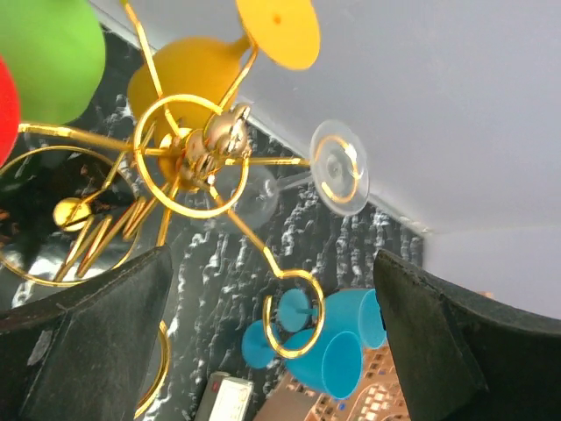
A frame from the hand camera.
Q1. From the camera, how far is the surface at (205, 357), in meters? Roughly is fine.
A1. 0.49 m.

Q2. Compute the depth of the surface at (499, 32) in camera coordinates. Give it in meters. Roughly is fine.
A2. 0.42 m.

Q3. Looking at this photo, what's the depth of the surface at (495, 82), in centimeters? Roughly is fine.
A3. 49 cm.

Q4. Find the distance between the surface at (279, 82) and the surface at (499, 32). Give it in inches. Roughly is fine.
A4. 12 in.

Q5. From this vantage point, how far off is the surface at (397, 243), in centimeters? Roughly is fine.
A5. 90 cm.

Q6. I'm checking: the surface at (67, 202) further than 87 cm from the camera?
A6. No.

